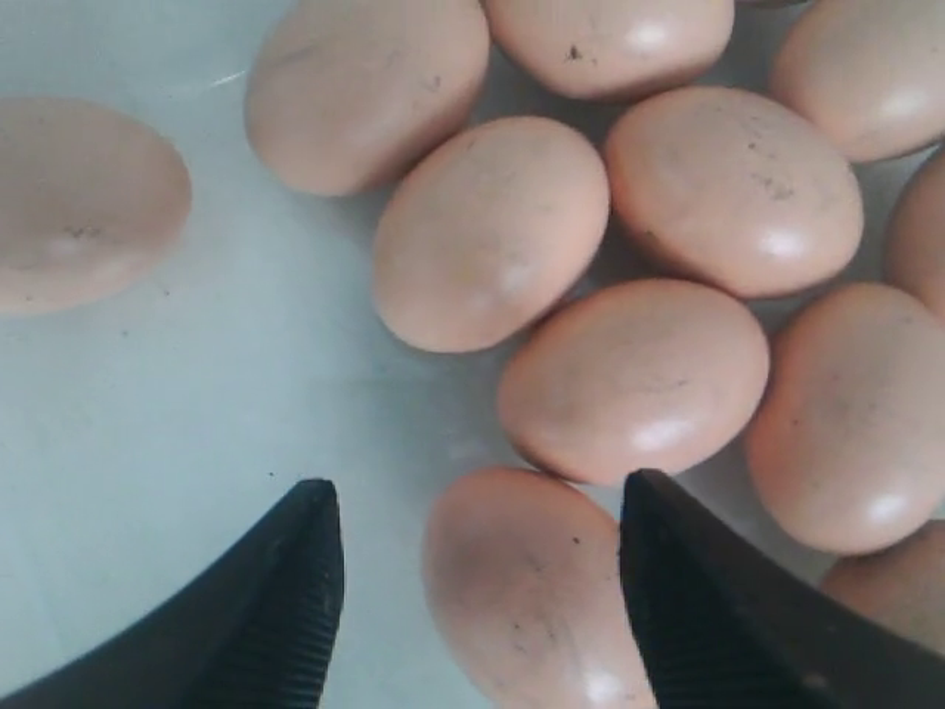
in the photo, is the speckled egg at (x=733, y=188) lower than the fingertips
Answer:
No.
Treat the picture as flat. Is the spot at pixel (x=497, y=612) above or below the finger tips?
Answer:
Below.
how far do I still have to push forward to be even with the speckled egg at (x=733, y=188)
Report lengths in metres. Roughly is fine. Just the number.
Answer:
0.04
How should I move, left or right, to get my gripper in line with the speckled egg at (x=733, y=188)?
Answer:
right
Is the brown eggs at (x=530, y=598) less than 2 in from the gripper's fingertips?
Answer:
Yes.
